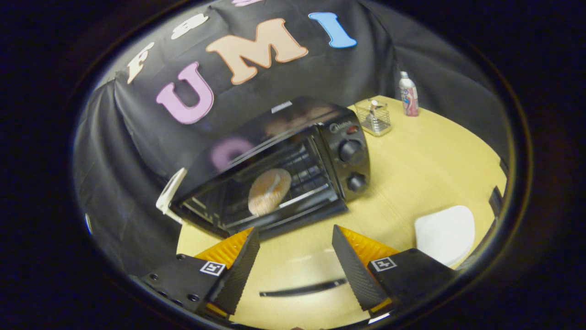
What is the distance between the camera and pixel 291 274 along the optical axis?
0.671 ft

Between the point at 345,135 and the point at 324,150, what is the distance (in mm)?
36

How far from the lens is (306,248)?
24.1cm

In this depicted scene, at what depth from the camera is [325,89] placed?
57.8 cm

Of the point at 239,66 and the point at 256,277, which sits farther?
the point at 239,66

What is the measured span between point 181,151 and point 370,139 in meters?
0.88

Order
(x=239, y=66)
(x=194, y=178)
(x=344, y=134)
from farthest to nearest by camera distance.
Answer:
1. (x=239, y=66)
2. (x=194, y=178)
3. (x=344, y=134)

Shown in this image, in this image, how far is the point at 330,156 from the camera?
0.20 meters

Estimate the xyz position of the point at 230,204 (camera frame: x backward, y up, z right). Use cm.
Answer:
(-32.6, -9.2, -15.8)

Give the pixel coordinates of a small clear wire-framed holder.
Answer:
(373, 117)

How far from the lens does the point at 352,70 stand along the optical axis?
519 millimetres

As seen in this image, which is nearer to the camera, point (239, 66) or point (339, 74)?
point (239, 66)

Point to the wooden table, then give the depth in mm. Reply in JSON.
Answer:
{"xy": [421, 174], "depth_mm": 251}

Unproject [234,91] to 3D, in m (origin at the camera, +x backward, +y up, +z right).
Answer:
(-0.516, 0.387, -0.267)

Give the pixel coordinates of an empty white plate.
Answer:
(446, 233)

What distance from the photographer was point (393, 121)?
0.43 m

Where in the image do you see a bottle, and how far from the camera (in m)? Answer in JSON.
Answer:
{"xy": [408, 94], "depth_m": 0.331}

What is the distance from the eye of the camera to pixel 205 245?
0.32 m

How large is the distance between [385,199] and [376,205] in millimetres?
23

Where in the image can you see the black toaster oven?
[293,160]

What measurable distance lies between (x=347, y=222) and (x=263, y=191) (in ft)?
0.55

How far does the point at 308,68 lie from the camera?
499 mm
